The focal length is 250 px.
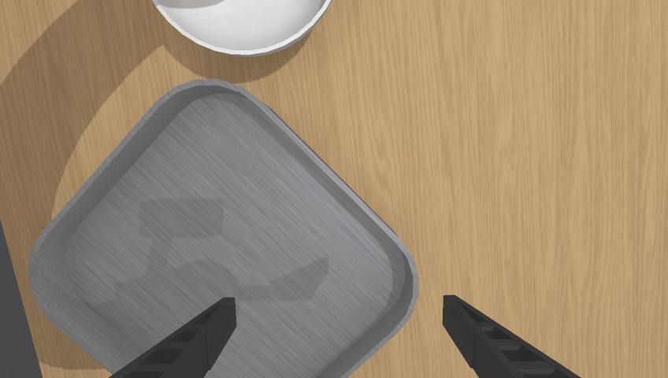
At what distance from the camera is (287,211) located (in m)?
0.251

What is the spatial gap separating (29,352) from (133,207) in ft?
1.759

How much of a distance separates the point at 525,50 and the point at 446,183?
0.139 metres

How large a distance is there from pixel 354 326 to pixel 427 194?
15.6 cm

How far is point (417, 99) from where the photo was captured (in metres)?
0.239

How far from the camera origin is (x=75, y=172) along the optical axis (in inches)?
9.95

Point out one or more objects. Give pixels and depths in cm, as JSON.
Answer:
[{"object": "tray", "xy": [219, 235], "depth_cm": 25.5}]

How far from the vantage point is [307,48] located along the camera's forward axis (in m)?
0.236

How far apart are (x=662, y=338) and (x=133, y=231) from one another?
554mm

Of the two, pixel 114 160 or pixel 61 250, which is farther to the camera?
pixel 61 250

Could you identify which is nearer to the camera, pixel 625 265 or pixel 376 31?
pixel 376 31

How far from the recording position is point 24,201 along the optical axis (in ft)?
0.843

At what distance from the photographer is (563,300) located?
10.22 inches

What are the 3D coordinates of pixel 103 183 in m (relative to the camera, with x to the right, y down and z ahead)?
(-0.213, -0.005, 0.234)

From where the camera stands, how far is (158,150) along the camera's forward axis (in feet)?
0.806

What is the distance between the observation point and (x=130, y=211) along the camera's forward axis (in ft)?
0.831

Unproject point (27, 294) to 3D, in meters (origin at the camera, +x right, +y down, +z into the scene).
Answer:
(-0.325, 0.111, 0.268)
